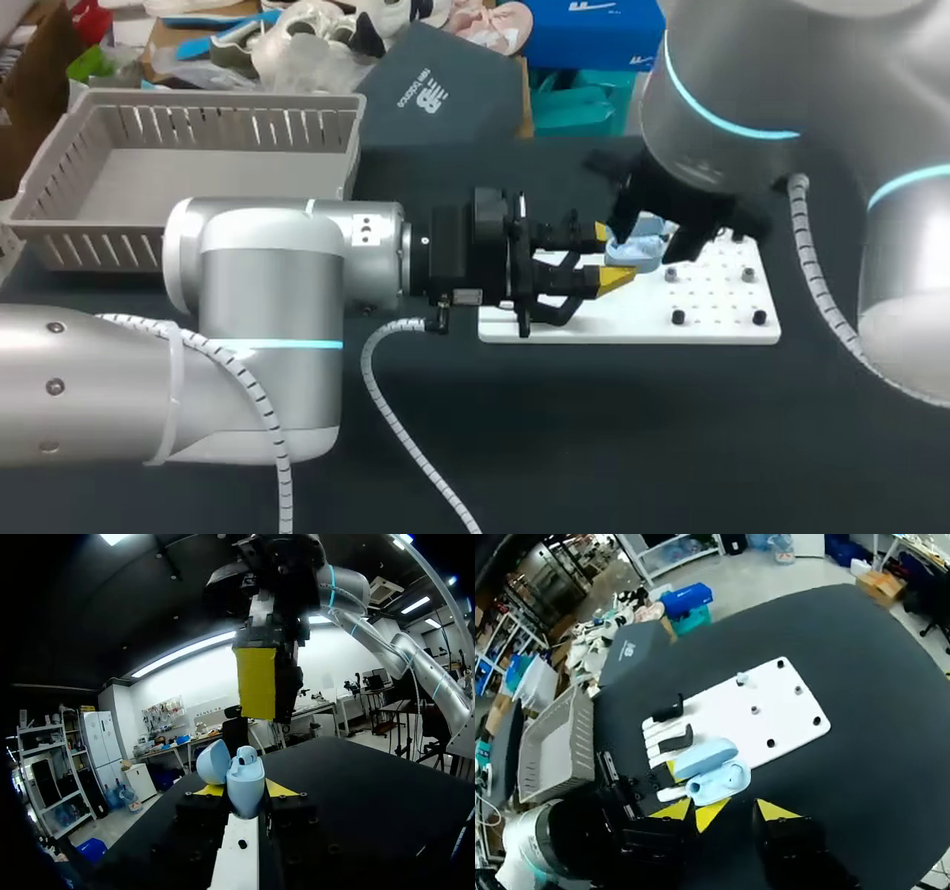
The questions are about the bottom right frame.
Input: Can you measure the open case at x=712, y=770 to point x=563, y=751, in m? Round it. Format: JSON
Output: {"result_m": 0.53}
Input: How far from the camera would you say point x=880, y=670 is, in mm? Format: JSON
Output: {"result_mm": 280}
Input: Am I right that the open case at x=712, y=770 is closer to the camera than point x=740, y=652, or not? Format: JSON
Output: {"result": true}
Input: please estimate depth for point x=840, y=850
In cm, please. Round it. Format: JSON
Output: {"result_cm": 19}
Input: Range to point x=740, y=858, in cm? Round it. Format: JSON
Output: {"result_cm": 23}
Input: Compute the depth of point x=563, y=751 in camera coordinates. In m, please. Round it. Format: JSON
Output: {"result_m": 0.44}
